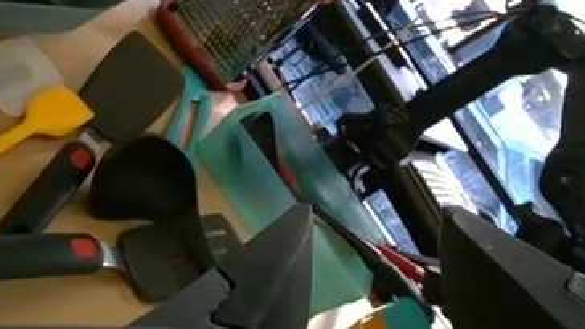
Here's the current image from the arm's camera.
**From where the camera is, is point (259, 178) the more distant one compared to point (187, 264)?**
yes

**Camera distance of point (336, 29)?**
It's roughly 115.0 cm from the lens.

**Along the viewing direction, how far away is point (142, 10)?**
Depth: 67.6 cm.

**What is the distance between the camera and point (204, 12)?**
About 69.0 cm.

